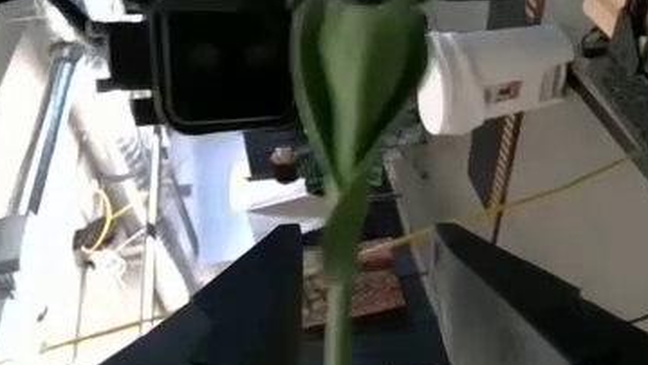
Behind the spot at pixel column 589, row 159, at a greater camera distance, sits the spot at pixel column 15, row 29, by one hundred seventy-three centimetres.
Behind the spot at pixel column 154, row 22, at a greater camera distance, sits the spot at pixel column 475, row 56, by two hundred sixteen centimetres.
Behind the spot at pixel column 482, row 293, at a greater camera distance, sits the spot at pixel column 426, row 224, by five hundred seven centimetres.
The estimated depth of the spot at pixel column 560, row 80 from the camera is two hundred forty-four centimetres.
